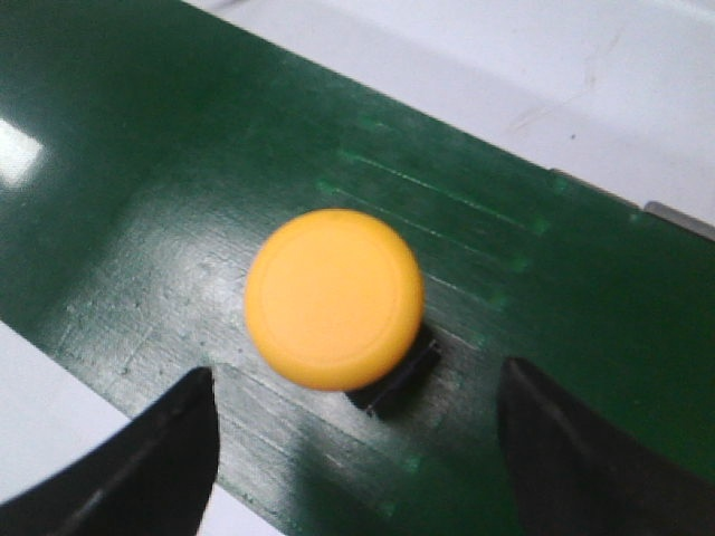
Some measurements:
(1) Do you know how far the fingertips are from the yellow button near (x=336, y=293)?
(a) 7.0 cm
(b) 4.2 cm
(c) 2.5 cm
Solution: (c) 2.5 cm
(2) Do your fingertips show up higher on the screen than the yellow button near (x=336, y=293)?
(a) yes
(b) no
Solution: (b) no
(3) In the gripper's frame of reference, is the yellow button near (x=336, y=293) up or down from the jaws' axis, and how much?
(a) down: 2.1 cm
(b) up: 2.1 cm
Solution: (b) up: 2.1 cm
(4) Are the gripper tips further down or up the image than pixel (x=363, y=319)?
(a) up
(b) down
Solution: (b) down
